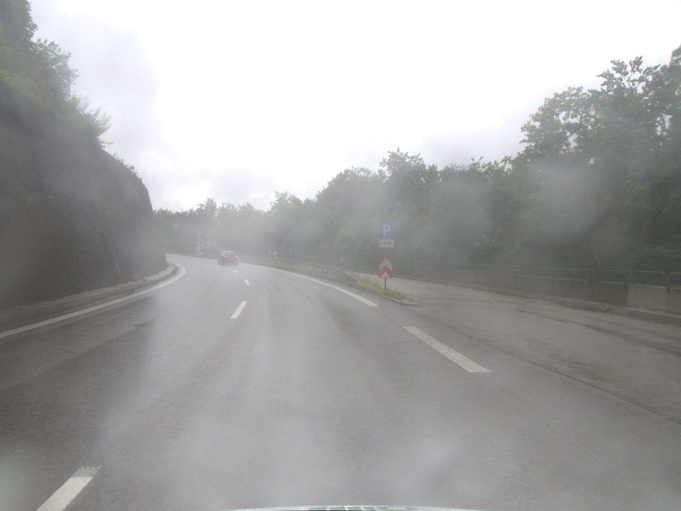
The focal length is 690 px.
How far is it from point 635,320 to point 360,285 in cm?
1095

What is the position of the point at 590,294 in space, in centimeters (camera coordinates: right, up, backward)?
(929, -139, -2573)

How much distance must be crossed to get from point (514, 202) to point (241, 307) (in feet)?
121

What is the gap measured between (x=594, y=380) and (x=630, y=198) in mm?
25009

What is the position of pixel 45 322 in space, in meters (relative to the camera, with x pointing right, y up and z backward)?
(-6.58, -1.42, -15.22)

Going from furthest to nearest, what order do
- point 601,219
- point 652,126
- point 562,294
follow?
1. point 652,126
2. point 601,219
3. point 562,294

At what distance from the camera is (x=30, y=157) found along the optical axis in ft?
68.7

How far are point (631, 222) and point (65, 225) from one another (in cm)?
2283

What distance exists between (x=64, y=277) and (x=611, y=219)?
26206 millimetres

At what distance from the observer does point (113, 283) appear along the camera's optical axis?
27.2 metres

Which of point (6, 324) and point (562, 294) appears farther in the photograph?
point (562, 294)

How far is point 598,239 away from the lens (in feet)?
125

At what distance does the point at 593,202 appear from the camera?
39.0 meters

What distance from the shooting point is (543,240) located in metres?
44.7

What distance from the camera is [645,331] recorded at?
1563 cm

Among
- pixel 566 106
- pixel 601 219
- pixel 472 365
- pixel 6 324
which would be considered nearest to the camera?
pixel 472 365

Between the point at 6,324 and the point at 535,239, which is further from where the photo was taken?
the point at 535,239

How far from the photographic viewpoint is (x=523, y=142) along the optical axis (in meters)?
62.8

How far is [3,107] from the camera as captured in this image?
19277mm

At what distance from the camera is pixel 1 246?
1685cm

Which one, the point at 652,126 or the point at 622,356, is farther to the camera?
the point at 652,126

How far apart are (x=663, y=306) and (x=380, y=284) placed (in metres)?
10.2

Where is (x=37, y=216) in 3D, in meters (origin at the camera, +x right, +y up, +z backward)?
(-8.86, 1.09, -19.93)
